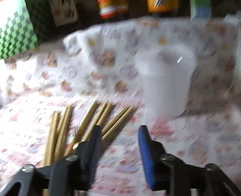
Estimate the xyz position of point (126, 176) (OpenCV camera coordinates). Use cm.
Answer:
(0.8, 10.4, 17.7)

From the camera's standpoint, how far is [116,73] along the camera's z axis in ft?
1.012

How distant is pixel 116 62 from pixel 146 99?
98 millimetres

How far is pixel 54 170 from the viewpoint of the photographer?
0.214 ft

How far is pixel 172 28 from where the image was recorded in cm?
23.3

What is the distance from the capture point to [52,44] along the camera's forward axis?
0.281 meters

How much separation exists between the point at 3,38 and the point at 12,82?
15.2 cm

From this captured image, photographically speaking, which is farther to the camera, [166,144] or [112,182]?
[166,144]

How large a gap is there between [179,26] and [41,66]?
1.017ft

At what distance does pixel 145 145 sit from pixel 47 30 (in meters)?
0.314

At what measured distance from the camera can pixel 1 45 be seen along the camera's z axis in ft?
0.863

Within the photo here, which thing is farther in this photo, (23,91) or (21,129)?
(23,91)

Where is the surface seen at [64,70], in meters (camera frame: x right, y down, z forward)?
(-0.128, -0.061, 0.321)

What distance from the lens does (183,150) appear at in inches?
7.62

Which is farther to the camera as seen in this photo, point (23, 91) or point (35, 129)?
point (23, 91)

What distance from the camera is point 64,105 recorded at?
0.334 meters

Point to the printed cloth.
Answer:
(206,146)

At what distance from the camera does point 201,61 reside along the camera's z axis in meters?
0.262
